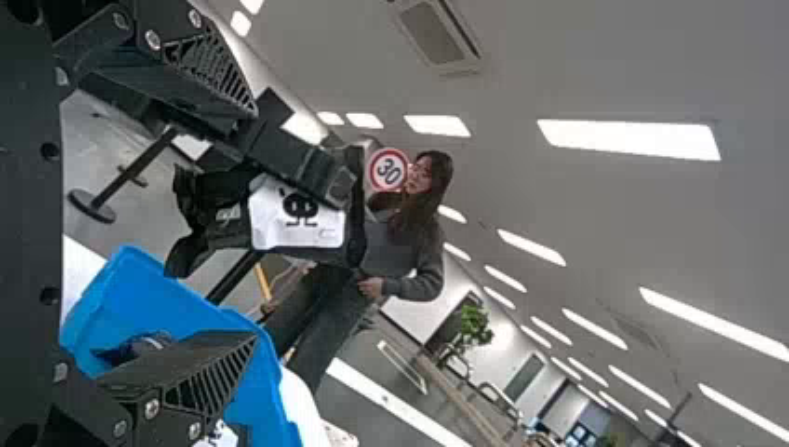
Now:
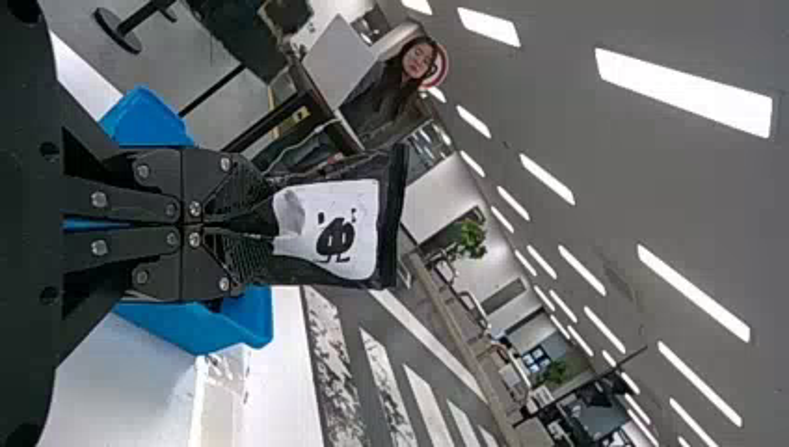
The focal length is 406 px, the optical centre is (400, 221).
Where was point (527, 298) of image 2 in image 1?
[549, 373]
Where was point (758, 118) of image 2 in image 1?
[704, 146]
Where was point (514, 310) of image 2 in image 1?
[539, 389]
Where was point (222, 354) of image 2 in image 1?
out of view
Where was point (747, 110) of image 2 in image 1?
[691, 142]
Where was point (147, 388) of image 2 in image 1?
out of view
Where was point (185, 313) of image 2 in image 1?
out of view
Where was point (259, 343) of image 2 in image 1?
out of view
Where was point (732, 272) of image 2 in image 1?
[742, 293]
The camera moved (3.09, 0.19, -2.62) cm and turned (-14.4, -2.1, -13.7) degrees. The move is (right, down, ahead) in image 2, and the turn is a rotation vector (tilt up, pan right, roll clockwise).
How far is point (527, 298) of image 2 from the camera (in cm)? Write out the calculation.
Match in image 1: (549, 373)
Lens distortion: small
With the camera's turn undone = (549, 373) rotated by (14.4, 2.1, 13.7) degrees = (529, 297)
Disparity in x = 529 - 527 = 2 px, too small to triangulate
Estimated depth: about 825.4 cm
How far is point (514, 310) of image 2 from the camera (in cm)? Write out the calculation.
Match in image 1: (539, 389)
Lens distortion: small
With the camera's turn undone = (539, 389) rotated by (14.4, 2.1, 13.7) degrees = (515, 308)
Disparity in y = 308 - 310 = -2 px, too small to triangulate
Estimated depth: about 825.5 cm
